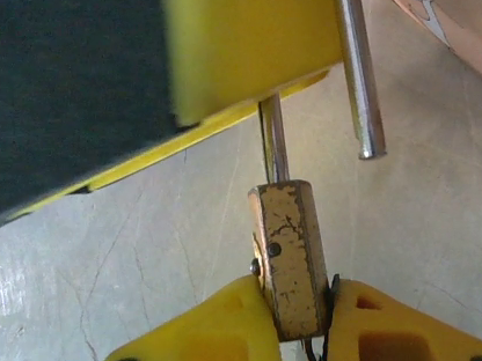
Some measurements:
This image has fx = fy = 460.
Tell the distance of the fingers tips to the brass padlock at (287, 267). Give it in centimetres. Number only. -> 2.2
